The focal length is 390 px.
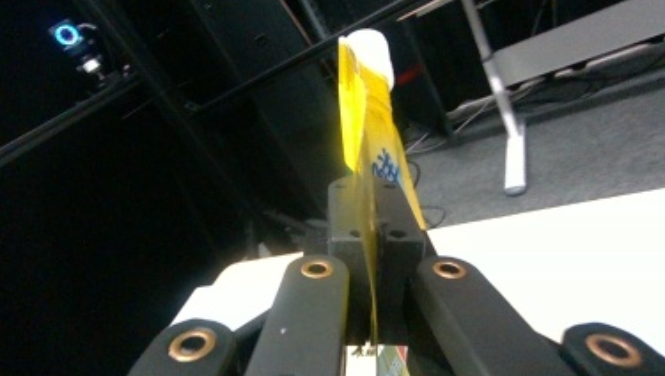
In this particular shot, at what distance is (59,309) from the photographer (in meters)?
0.989

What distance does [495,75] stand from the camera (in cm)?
153.8

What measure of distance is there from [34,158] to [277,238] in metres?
0.906

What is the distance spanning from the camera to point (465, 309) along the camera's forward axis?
6.2 centimetres

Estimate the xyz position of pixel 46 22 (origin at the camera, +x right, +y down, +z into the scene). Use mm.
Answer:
(-870, -505, 1145)

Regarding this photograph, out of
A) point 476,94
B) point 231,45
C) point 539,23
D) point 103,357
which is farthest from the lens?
point 476,94

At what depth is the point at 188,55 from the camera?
4.587 ft

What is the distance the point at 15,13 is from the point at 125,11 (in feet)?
0.942

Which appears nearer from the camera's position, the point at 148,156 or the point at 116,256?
the point at 116,256

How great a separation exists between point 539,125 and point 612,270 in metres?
1.564

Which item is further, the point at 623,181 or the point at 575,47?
the point at 575,47

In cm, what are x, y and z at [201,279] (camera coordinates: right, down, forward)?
(-48.3, 33.6, 139.9)

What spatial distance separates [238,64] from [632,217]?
4.483ft

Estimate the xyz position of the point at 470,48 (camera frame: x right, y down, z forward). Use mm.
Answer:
(657, -663, 1852)

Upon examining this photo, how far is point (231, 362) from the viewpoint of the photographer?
0.055 m

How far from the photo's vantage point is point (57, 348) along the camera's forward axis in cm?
96.7

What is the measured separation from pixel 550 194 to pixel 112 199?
56.21 inches

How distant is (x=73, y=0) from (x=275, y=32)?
64.3 centimetres

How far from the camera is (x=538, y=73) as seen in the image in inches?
60.46

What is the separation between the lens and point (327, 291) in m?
0.067

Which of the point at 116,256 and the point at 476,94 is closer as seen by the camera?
the point at 116,256

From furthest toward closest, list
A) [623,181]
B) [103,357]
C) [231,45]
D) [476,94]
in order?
[476,94] → [231,45] → [623,181] → [103,357]

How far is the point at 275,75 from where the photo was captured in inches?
48.13
